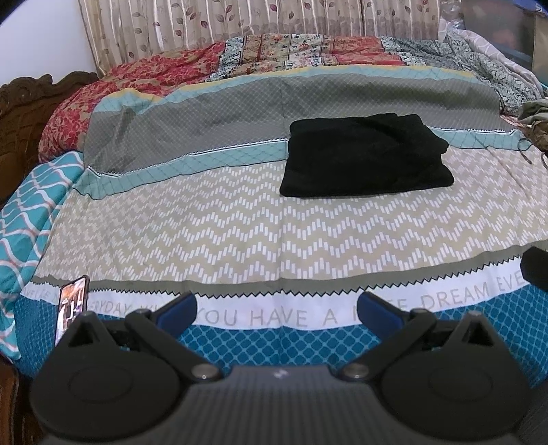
distance camera to the point at (366,122) (centimeters) = 41.3
point-to-point distance the point at (331,284)–the point at (487,180) (centimeters) = 33.7
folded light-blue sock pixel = not in this picture
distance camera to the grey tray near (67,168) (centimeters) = can't see any grey tray
line length the patterned bedspread near (206,232) to the point at (266,212) (centimeters) = 9.1
